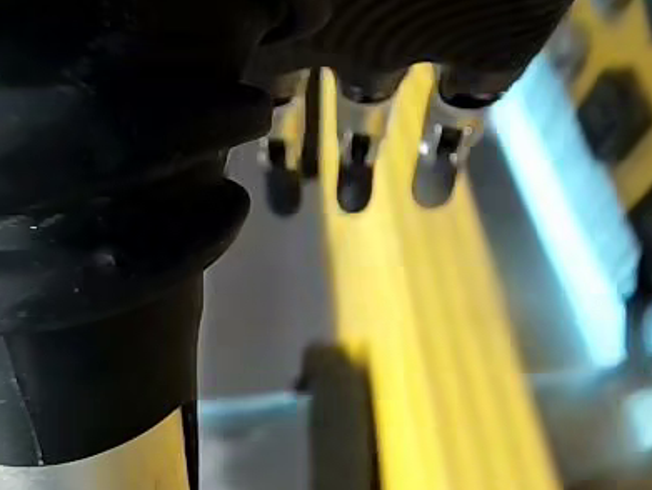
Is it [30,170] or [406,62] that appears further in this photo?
[406,62]

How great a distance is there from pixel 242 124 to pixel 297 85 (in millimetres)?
63

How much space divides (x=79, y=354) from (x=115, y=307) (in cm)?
1.3

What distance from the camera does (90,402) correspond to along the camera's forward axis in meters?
0.07

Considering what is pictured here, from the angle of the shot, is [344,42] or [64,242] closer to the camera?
[64,242]

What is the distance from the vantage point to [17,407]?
0.07m

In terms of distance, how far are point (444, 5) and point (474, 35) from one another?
12 mm

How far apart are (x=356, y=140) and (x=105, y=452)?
0.381ft

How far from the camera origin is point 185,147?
0.06m

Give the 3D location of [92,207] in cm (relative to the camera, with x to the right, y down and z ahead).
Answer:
(-2.8, -0.4, 5.8)

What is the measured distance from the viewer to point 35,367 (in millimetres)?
66

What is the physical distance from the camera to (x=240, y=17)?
0.06m

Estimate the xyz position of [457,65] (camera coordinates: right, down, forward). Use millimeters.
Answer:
(26, -35, 103)

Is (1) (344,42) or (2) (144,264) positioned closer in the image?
(2) (144,264)

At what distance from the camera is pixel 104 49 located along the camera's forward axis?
5.1 centimetres

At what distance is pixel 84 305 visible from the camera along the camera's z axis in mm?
59

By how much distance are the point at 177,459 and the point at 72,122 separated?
0.221ft

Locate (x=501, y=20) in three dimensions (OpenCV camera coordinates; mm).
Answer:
(29, -38, 89)

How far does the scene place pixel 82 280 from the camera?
0.191 feet

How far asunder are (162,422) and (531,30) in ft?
0.31

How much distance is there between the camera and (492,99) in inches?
5.00
